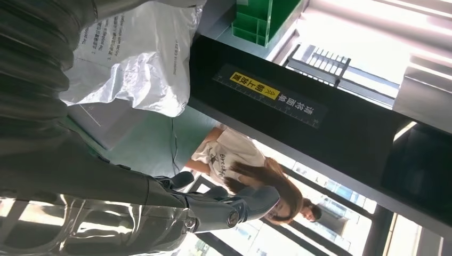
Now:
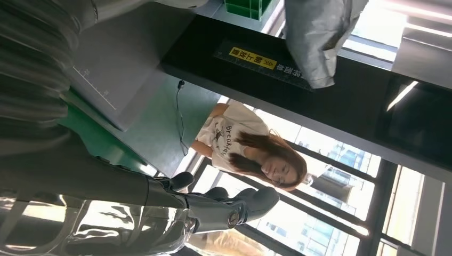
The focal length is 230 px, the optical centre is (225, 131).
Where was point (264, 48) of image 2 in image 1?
[267, 76]
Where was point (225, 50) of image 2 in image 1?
[226, 75]
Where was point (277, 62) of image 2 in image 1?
[280, 92]
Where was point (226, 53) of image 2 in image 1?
[227, 77]
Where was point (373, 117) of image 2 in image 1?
[380, 162]
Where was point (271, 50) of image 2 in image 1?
[274, 79]
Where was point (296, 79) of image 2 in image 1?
[298, 112]
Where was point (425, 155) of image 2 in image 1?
[437, 211]
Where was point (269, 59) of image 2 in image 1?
[272, 88]
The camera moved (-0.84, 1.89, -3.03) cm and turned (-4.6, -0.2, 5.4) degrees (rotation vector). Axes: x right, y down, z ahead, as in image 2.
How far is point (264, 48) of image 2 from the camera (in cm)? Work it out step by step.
Same point in image 1: (267, 76)
Lens distortion: small
Corrected for the turn = (267, 76) rotated by (4.6, 0.2, -5.4) degrees = (262, 52)
Parallax in y = 52 − 48 = 4 px, too small to triangulate
Depth ≈ 43.1 cm
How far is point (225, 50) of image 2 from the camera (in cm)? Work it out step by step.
Same point in image 1: (226, 75)
Lens distortion: small
Corrected for the turn = (226, 75) rotated by (4.6, 0.2, -5.4) degrees = (221, 55)
Parallax in y = 55 − 50 = 5 px, too small to triangulate
Depth ≈ 44.0 cm
